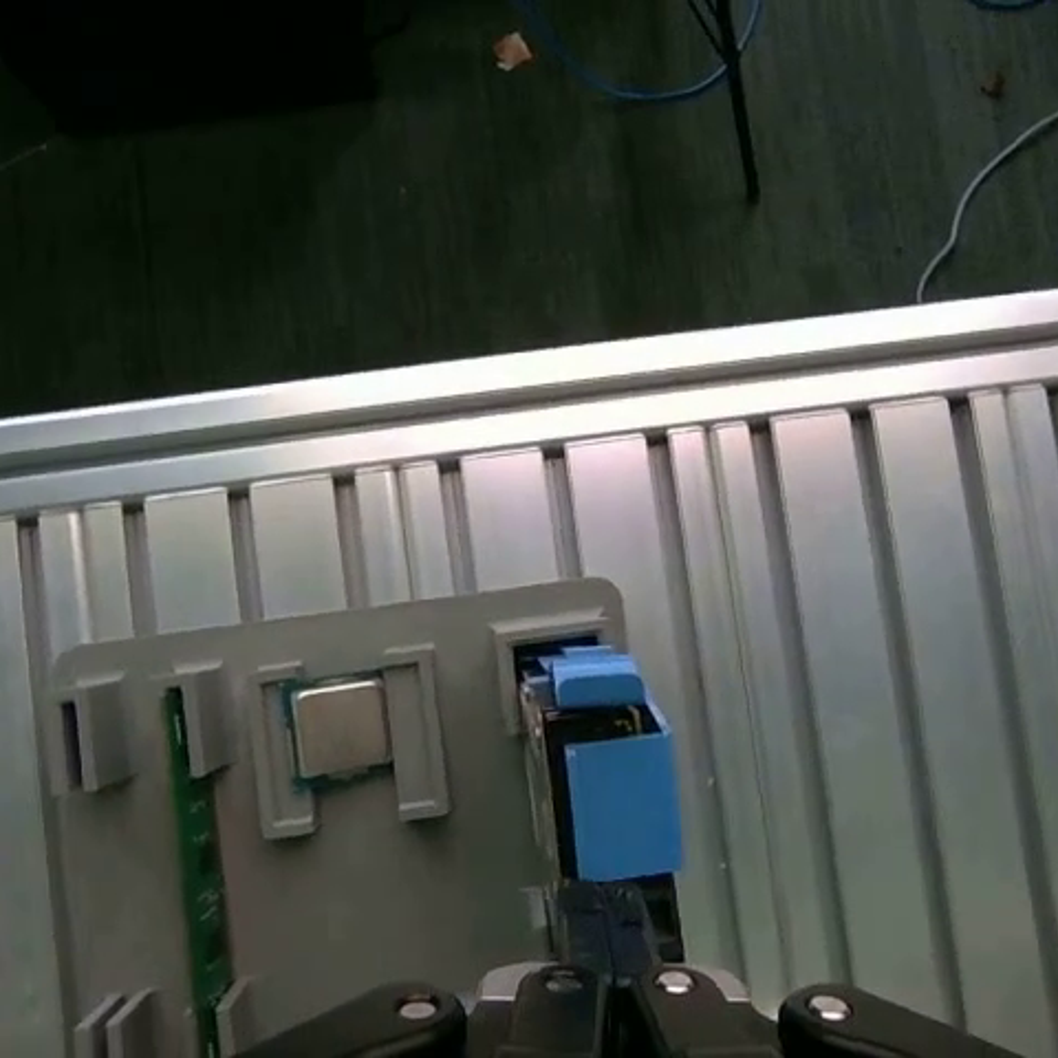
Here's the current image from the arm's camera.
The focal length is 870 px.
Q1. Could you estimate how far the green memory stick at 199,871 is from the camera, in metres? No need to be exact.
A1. That's 0.29 m.

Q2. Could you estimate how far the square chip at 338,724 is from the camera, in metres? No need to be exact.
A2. That's 0.30 m.

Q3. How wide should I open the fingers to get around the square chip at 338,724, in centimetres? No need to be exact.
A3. I'd estimate 3 cm.

